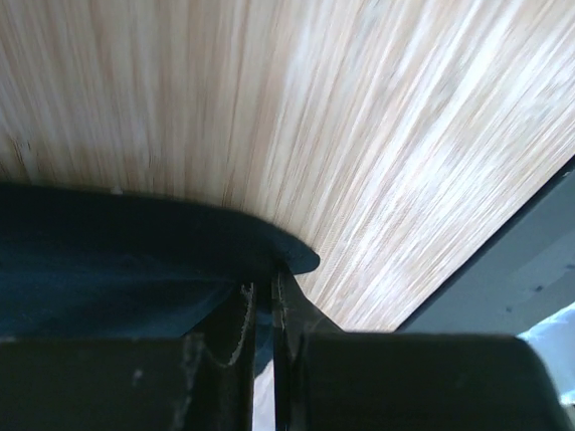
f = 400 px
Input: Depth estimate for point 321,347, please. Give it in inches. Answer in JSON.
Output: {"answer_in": 1.5}
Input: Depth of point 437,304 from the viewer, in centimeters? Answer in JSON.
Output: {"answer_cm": 21.5}
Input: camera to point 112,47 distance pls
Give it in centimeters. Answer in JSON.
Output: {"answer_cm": 7.4}
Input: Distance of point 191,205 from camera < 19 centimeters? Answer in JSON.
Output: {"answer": true}
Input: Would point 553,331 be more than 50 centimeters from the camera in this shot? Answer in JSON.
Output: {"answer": false}
